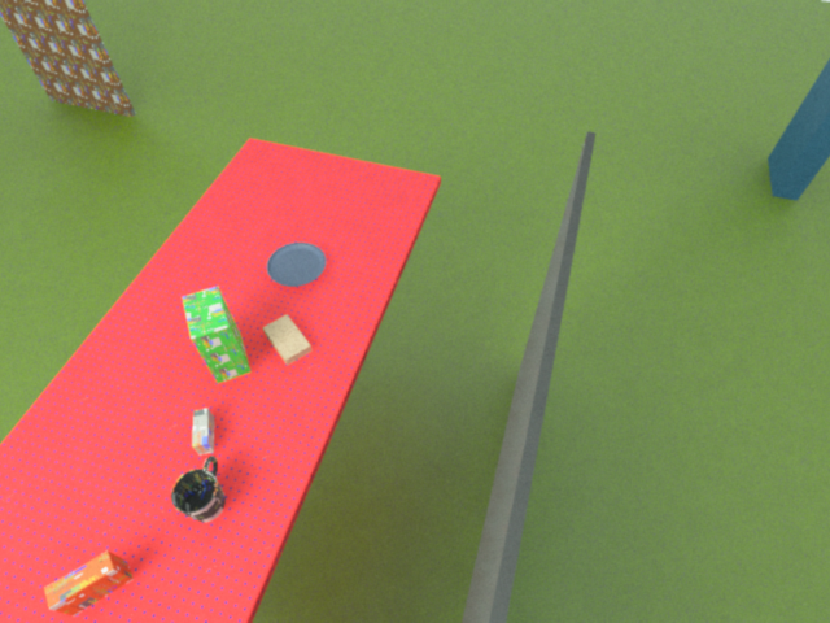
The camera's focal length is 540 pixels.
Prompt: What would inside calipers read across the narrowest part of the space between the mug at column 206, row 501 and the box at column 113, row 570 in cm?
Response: Approximately 11 cm

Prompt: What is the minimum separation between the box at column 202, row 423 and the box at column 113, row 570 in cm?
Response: Approximately 20 cm

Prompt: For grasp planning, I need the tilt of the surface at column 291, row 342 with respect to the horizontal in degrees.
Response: Approximately 0 degrees

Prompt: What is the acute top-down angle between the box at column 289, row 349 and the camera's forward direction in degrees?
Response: Approximately 37 degrees

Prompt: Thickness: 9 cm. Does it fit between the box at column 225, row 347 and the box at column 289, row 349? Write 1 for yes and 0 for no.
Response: 0

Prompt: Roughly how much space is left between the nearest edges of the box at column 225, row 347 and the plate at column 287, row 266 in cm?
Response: Approximately 15 cm

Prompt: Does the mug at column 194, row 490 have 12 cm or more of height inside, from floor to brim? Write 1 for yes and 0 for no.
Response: 0

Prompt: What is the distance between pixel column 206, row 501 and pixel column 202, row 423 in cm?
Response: Approximately 14 cm

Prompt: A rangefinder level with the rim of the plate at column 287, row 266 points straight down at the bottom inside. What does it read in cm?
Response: Approximately 1 cm

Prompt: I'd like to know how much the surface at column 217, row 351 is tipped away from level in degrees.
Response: Approximately 90 degrees

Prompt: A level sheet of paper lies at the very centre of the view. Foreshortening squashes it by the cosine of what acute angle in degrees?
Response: Approximately 37 degrees

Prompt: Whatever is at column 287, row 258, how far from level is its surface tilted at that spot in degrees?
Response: Approximately 2 degrees

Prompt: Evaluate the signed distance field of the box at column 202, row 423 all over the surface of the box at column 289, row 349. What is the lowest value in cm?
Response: Approximately 17 cm

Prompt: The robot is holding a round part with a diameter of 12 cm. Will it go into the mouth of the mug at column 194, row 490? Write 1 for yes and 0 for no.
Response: 0

